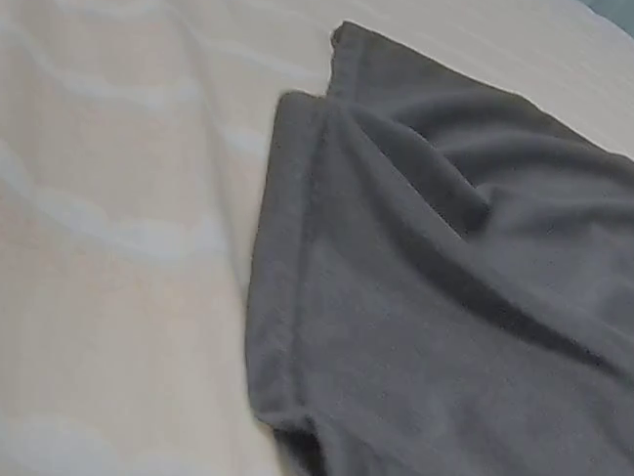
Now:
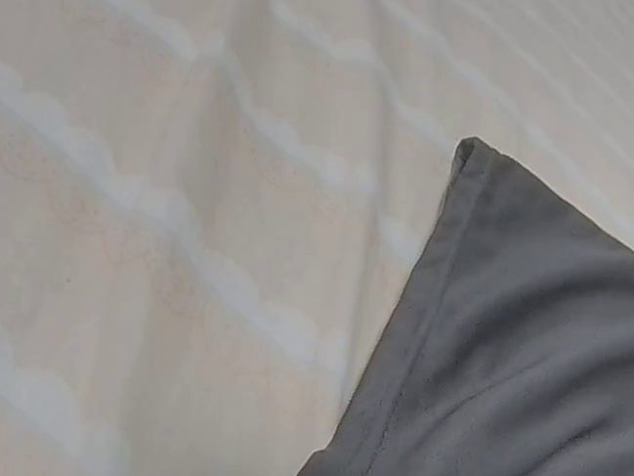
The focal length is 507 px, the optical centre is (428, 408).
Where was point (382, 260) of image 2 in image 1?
[231, 156]
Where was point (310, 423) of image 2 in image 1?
[206, 312]
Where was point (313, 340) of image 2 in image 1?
[180, 237]
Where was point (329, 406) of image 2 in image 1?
[220, 292]
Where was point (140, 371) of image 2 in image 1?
out of view
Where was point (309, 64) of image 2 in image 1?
[100, 27]
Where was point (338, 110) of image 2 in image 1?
[141, 52]
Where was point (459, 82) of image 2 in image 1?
[256, 13]
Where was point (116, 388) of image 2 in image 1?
out of view
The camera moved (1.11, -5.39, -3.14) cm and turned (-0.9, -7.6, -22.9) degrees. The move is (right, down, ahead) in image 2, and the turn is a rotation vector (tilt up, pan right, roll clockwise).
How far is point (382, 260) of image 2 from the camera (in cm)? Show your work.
Match in image 1: (231, 156)
Lens distortion: too large to triangulate
Depth by eye ~ 21.2 cm
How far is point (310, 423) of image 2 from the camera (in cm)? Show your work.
Match in image 1: (206, 312)
Lens distortion: too large to triangulate
Depth by eye ~ 17.6 cm
